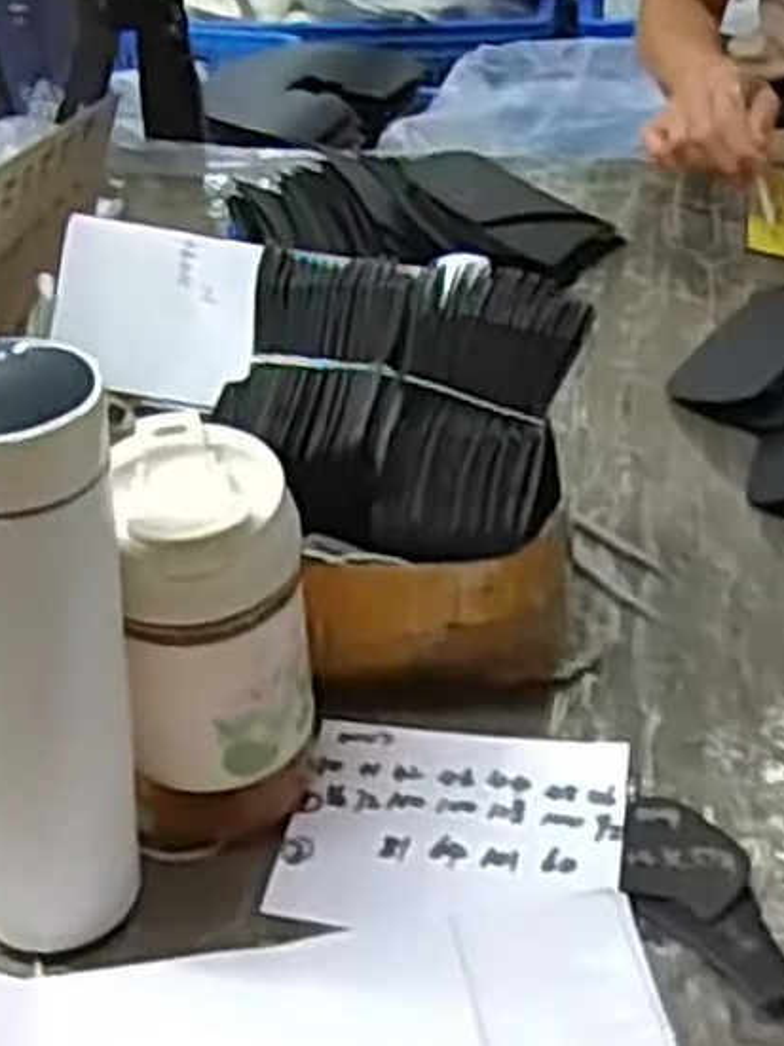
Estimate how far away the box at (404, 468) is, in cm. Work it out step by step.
Endpoints: (390, 261), (390, 683)
True span ~ 19.4 cm
Span in the image = 683 - 261 = 422 px
Focal length ~ 1430 px
Depth = focal length * true span / span in the image = 1430 * 19.4 / 422 = 65.7 cm
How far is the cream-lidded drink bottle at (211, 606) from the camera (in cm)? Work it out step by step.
Endpoints: (189, 410), (225, 845)
True span ~ 17.3 cm
Span in the image = sqrt((225 - 189)**2 + (845 - 410)**2) = 436 px
Depth = focal length * true span / span in the image = 1430 * 17.3 / 436 = 56.7 cm
